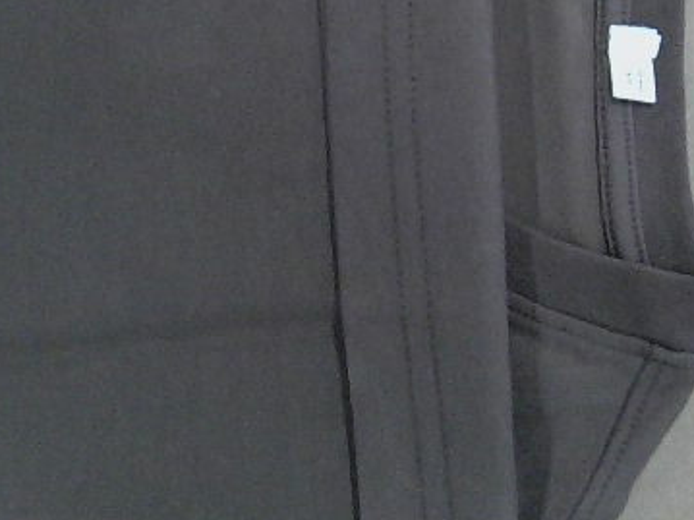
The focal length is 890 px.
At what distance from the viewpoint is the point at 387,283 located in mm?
213

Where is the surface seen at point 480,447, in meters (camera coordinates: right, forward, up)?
(0.031, 0.213, -0.044)

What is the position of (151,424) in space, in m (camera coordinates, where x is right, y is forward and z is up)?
(-0.044, 0.211, -0.037)

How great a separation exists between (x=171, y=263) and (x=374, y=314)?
49 mm

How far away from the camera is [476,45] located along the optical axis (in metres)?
0.21

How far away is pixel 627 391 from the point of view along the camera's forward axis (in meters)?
0.21

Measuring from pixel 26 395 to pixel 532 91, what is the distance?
0.14m

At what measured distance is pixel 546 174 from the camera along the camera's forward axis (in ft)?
0.71

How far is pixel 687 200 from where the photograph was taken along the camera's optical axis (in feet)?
0.71

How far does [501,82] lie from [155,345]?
103mm

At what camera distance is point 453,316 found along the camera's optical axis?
0.21m

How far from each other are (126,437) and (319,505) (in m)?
0.05

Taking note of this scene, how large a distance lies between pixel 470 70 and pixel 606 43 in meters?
0.04

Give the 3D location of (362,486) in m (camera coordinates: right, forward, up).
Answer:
(0.004, 0.212, -0.052)

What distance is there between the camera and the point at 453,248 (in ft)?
0.70

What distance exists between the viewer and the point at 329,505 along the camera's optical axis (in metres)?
0.21

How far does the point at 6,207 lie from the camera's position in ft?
0.69

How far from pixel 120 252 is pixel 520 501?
0.360 ft
